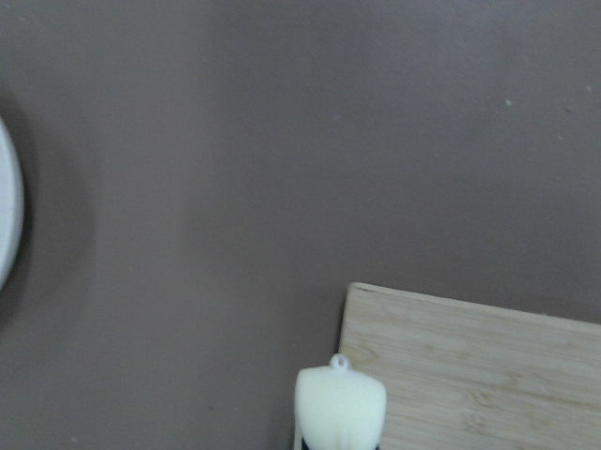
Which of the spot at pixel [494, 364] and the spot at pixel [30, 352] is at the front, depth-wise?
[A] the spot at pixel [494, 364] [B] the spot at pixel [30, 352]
[A] the spot at pixel [494, 364]
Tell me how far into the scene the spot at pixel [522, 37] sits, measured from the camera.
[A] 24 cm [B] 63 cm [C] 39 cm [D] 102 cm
[A] 24 cm
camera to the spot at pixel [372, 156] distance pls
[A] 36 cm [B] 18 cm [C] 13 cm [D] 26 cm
[D] 26 cm
